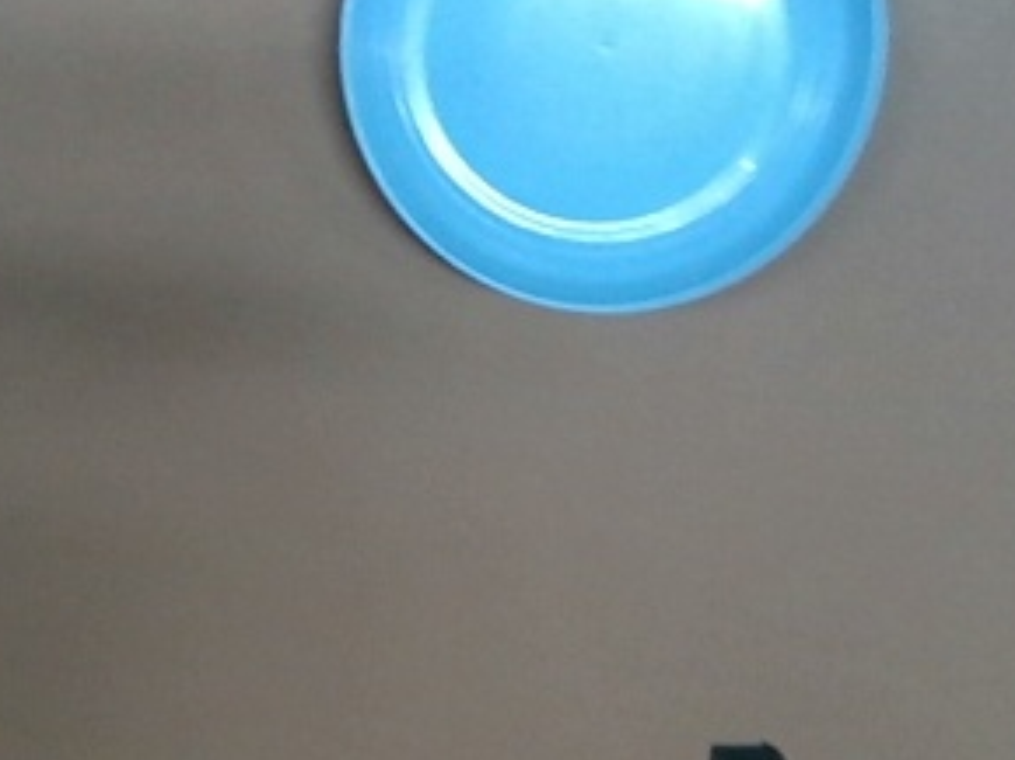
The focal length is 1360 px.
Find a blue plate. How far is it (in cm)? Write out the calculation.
Pixel: (617, 5)
Opposite edges: (341, 40), (887, 40)
Size in pixels = 887 - 341 = 546 px
Actual size ≈ 19.8 cm
Depth = focal length · actual size / size in pixels = 1360 · 19.8 / 546 = 49.3 cm
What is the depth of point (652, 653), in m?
0.570
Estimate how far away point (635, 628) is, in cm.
56.8
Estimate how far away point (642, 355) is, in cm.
54.3
